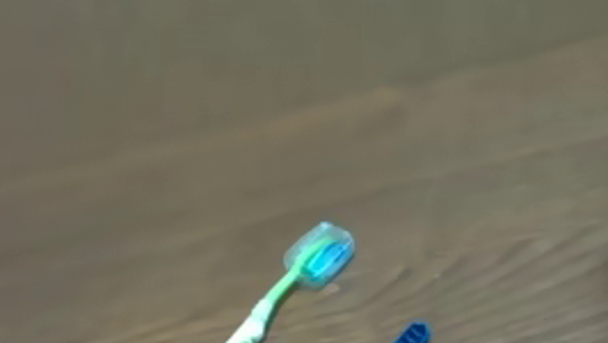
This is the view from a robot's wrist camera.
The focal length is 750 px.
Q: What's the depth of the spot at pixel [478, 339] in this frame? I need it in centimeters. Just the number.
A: 32.3
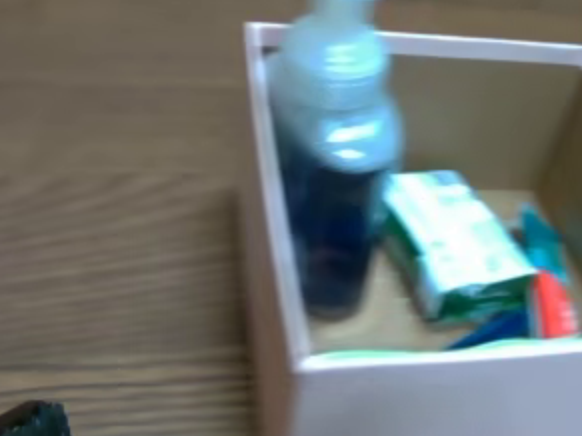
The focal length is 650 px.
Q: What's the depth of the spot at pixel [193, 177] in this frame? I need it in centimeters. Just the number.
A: 37.7
